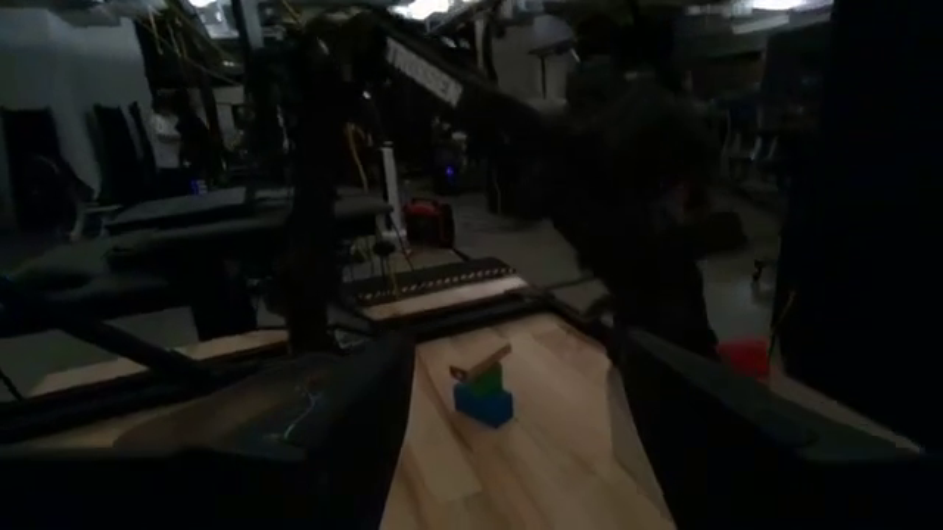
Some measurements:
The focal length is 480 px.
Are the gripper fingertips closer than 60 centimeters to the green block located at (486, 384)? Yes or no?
Yes.

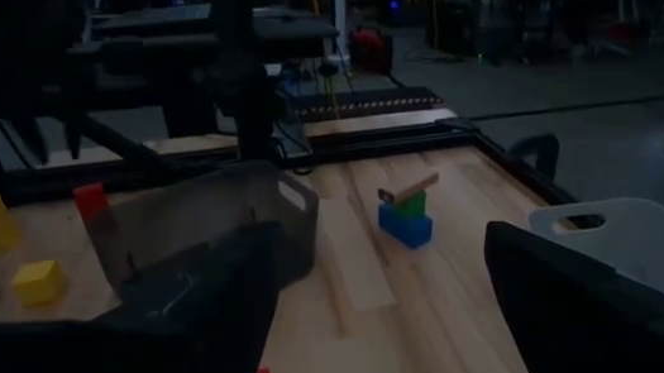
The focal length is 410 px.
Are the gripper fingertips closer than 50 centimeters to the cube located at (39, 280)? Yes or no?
Yes.

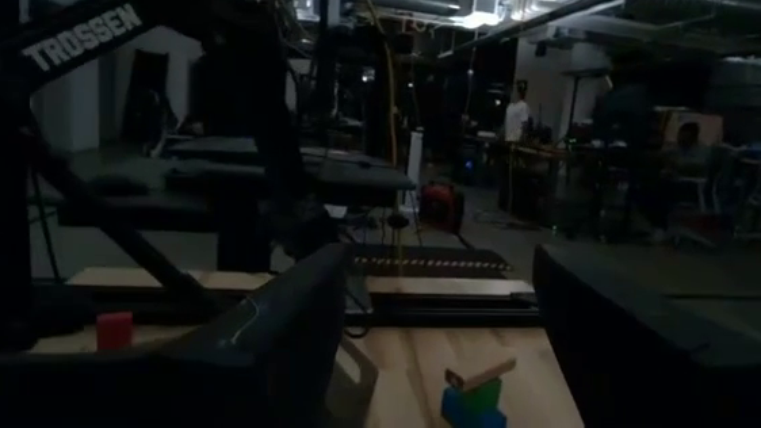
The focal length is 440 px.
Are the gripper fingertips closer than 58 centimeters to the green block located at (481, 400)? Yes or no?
Yes.

